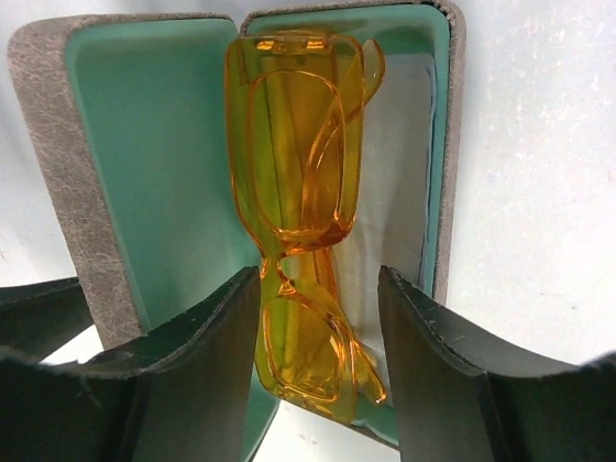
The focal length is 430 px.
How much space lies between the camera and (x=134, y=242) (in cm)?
10.8

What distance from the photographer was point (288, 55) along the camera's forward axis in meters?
0.121

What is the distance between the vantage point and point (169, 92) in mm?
112

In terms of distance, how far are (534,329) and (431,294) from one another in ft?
0.135

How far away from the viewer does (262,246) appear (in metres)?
0.153

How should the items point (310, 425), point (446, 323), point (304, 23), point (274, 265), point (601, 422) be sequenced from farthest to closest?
point (310, 425) → point (274, 265) → point (304, 23) → point (446, 323) → point (601, 422)

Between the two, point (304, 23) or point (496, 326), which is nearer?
point (304, 23)

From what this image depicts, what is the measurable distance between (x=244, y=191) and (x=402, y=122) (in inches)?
2.19

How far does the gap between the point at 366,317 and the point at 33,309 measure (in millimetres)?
123

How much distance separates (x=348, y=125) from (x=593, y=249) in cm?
9.0

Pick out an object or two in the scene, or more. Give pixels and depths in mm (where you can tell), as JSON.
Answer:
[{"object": "pale cloth", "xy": [405, 180], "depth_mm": 142}, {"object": "sunglasses", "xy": [295, 158], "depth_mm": 136}, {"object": "open grey-brown case", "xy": [42, 125]}]

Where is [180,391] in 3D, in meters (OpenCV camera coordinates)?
(-0.020, 0.025, 0.068)

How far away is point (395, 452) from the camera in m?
0.219

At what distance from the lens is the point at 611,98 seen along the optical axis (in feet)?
0.382

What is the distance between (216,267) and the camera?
14.4 centimetres

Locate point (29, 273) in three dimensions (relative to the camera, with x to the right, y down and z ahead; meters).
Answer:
(-0.160, 0.024, 0.248)

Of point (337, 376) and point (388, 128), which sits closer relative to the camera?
point (388, 128)

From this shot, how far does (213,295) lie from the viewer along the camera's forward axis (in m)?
0.115
